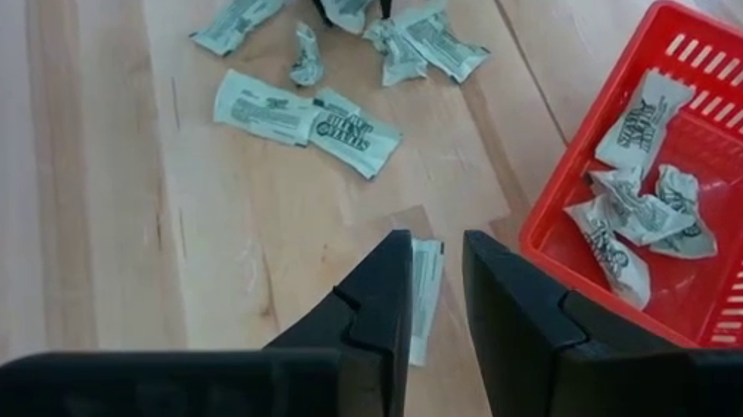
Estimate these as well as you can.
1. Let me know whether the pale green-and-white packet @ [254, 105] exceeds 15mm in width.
Yes.
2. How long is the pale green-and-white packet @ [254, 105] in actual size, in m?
Looks like 0.061m.
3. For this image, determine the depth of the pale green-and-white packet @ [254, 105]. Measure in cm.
Its depth is about 28.2cm.
